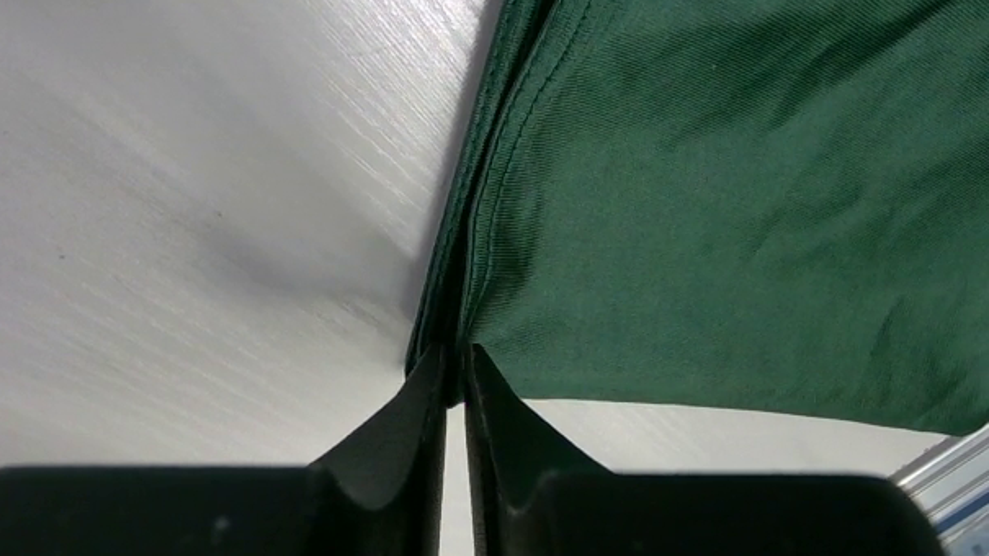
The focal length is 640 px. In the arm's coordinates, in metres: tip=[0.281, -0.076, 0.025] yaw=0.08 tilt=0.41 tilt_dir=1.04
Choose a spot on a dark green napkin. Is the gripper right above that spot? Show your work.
Dark green napkin: pixel (718, 203)
Going straight down, the gripper lands at: (441, 329)
Gap right in the image ≈ 0.073 m
Gap up in the image ≈ 0.026 m
Image right, in the arm's axes = (cos(yaw), sin(yaw)) = (cos(0.08), sin(0.08)) = (0.997, 0.080)
Image up, in the arm's axes = (-sin(yaw), cos(yaw)) = (-0.080, 0.997)
Move = gap right × image right + gap up × image up = 0.073 × (0.997, 0.080) + 0.026 × (-0.080, 0.997) = (0.071, 0.032) m
New position = tip + move = (0.281, -0.076) + (0.071, 0.032) = (0.352, -0.044) m
Length of the move = √(0.071² + 0.032²) = 0.078 m
Lined up (within 0.02 m)? 0.078 ≥ 0.02, so no
